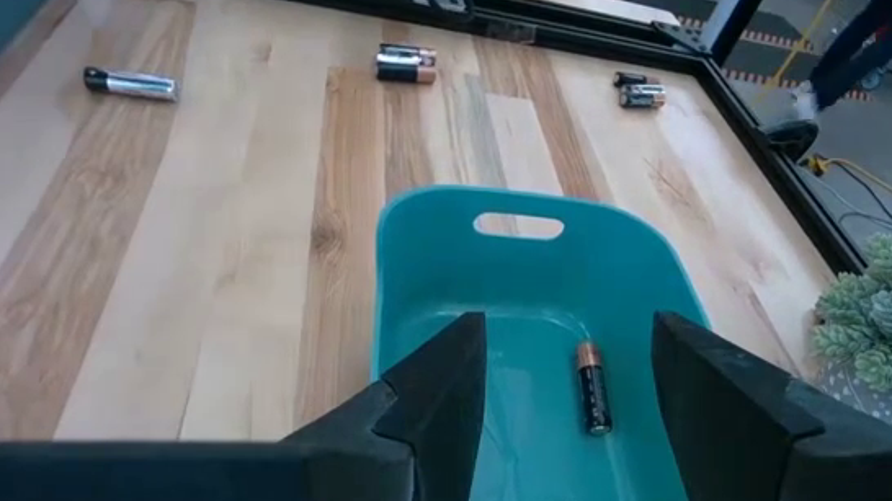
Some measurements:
<question>My fingers vs the battery at <105, 80>: how far apart, left to right?
Options: right by 10.7 inches | left by 10.7 inches</question>
<answer>left by 10.7 inches</answer>
<question>In which direction and by how much should the end effector translate sideways to align with the teal tray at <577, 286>?
Options: left by 0.9 inches | right by 0.9 inches</question>
<answer>right by 0.9 inches</answer>
<question>My camera shows the battery at <105, 80>; should I move up or down in this frame to point straight at it?
Options: up | down</question>
<answer>up</answer>
<question>Compute the distance along the gripper's forward axis from the finger tips to the teal tray.
Options: 3.6 inches | 1.0 inches | 1.9 inches | 7.0 inches</question>
<answer>7.0 inches</answer>
<question>By how much should the gripper move forward to bring its tips level with the battery at <105, 80>?
Options: 2.3 inches | 20.8 inches | 4.7 inches | 9.9 inches</question>
<answer>9.9 inches</answer>
